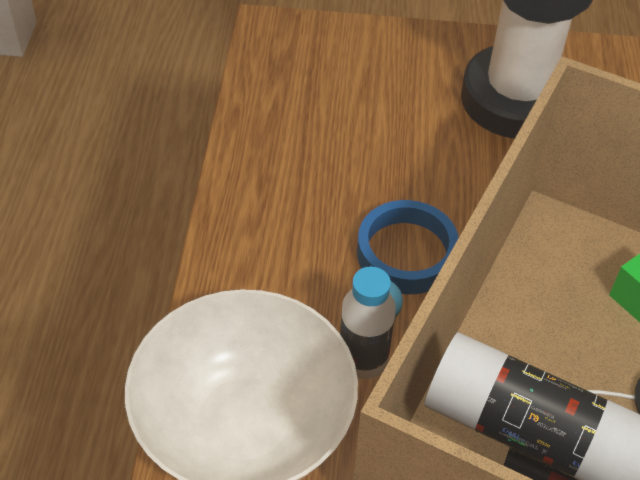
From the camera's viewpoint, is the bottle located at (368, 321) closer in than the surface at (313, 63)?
Yep
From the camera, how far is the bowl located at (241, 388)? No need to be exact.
88 cm
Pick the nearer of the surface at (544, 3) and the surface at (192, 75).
The surface at (544, 3)
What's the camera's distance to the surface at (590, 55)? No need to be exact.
116 cm
